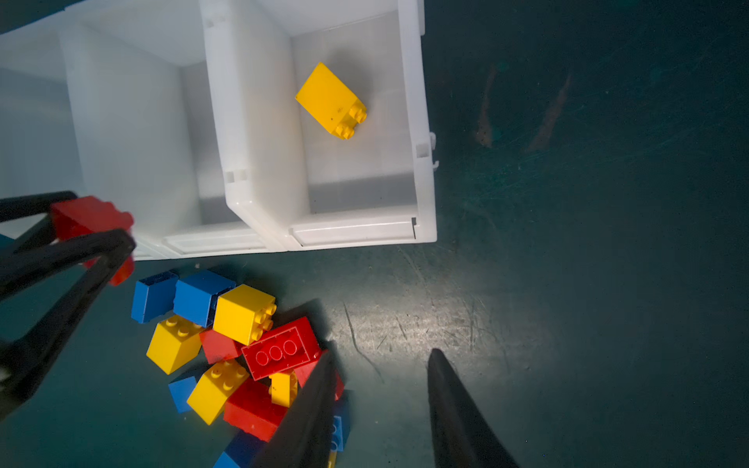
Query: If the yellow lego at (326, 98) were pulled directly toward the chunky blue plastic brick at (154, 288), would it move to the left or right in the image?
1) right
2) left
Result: 2
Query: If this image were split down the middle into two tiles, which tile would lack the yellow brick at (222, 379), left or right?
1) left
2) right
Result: 2
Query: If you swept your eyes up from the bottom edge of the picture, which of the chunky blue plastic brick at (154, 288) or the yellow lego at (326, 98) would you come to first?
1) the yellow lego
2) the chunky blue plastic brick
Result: 2
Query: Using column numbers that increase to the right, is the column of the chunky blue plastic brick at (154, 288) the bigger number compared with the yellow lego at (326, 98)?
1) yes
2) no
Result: 2
